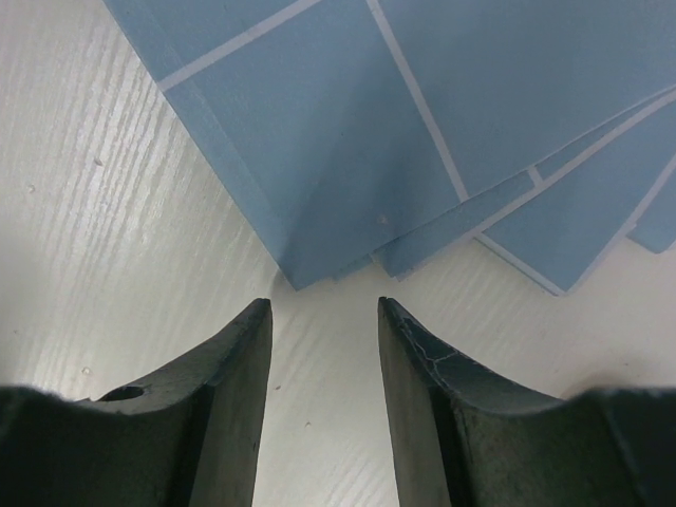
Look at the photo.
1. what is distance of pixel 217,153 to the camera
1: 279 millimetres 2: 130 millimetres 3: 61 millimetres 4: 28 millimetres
2
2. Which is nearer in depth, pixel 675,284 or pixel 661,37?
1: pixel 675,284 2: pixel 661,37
2
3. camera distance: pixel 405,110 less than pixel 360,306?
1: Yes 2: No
1
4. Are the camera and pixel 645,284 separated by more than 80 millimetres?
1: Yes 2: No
1
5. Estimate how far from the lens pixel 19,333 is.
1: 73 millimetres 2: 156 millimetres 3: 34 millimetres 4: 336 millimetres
2
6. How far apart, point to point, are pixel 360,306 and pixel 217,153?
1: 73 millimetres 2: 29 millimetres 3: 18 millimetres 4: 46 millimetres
1
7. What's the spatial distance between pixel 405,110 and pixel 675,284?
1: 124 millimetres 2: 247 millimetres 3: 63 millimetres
1
